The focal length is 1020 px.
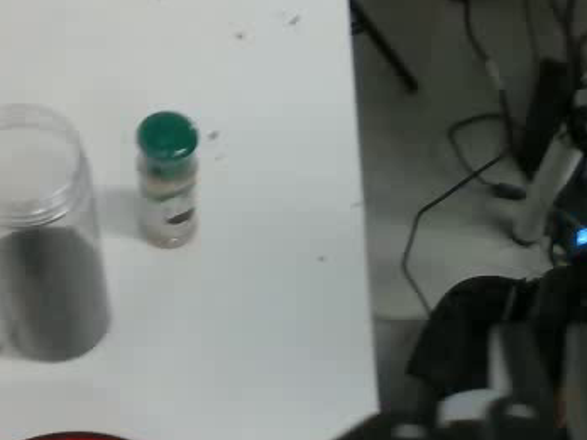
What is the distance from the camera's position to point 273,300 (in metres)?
0.69

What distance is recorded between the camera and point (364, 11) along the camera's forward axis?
156.3cm

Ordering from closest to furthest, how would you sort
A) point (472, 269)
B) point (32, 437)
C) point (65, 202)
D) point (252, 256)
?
1. point (65, 202)
2. point (32, 437)
3. point (252, 256)
4. point (472, 269)

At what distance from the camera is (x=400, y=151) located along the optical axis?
4.764 feet

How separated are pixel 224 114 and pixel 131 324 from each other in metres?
0.18

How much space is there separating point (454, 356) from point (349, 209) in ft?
1.54

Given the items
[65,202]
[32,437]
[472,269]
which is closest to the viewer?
[65,202]

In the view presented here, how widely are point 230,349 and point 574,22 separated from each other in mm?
1088

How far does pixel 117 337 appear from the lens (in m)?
0.67

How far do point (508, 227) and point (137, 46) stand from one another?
746mm

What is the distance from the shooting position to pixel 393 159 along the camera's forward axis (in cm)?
144.4

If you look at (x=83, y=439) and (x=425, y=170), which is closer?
(x=83, y=439)

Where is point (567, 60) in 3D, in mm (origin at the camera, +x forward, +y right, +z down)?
(1544, 417, -245)

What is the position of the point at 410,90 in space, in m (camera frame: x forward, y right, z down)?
(1.507, 0.172, -0.191)

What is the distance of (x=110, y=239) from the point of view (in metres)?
0.71

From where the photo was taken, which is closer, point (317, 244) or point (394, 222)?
point (317, 244)

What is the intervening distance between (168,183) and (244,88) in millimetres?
165

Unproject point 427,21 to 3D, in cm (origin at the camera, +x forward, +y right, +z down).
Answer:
(157.9, 20.6, -30.6)

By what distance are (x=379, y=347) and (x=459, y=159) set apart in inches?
12.75

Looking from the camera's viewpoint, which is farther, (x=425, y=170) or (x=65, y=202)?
(x=425, y=170)

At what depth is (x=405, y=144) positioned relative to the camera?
1.46 metres

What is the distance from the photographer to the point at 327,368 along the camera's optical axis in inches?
26.33

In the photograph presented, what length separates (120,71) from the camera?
78.3 centimetres
